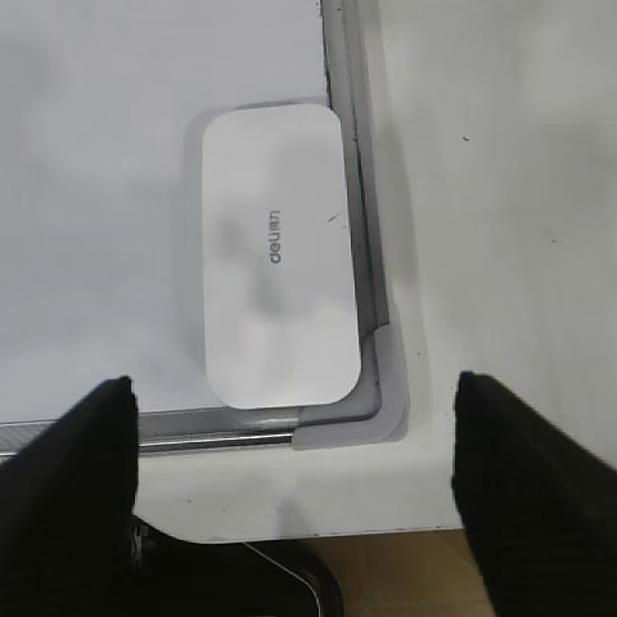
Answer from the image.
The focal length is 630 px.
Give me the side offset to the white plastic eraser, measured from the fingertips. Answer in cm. Left 0.3 cm
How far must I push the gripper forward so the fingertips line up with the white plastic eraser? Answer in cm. About 12.5 cm
